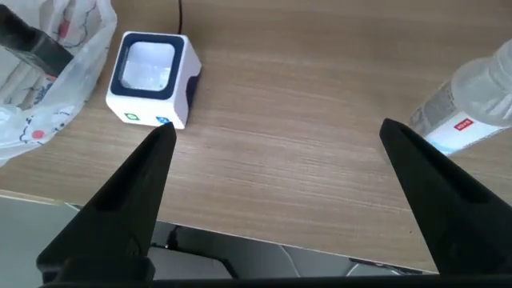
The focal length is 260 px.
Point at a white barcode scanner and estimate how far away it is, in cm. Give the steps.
Position in the image: (157, 67)
Edge pixels: (142, 124), (167, 34)
Size in the image = √((167 - 142)² + (124 - 34)²) = 93 px
Physical size ≈ 12.7 cm
Distance = focal length · physical size / size in the image = 260 · 12.7 / 93 = 35.5 cm
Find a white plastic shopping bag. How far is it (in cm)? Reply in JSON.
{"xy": [42, 101], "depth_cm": 32.8}
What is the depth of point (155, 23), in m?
0.44
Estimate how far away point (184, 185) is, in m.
0.34
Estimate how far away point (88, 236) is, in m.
0.07
